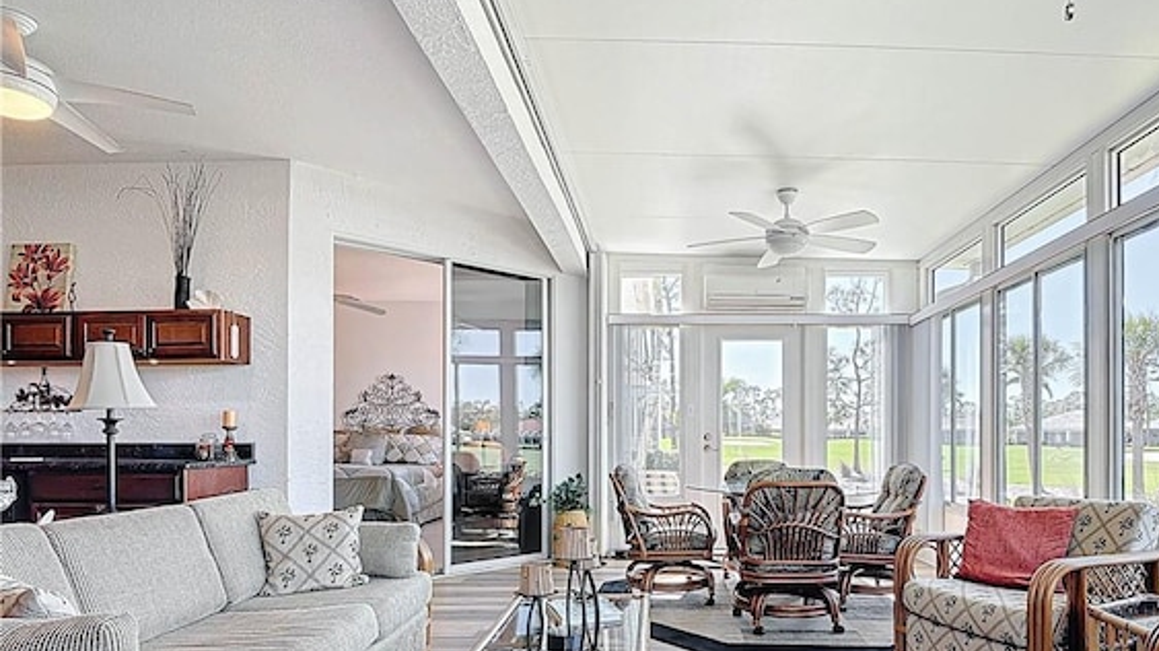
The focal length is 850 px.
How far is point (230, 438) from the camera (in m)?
5.20
